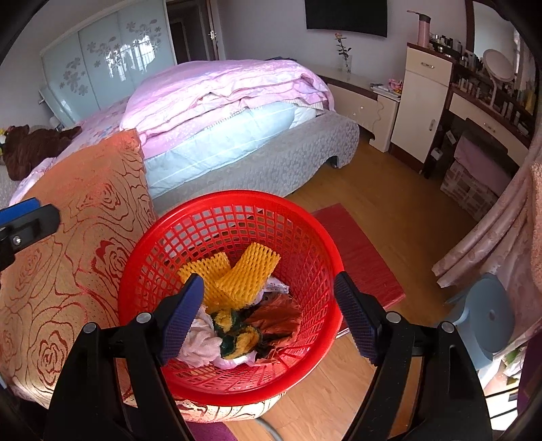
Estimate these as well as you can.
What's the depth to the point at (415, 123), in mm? 906 mm
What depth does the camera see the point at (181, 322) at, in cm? 7.9 cm
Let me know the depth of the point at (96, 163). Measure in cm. 23.6 cm
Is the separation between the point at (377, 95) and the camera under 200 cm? yes
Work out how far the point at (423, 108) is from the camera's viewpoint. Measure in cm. 80.1 cm
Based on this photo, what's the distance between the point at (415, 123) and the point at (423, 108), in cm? 11.9 cm
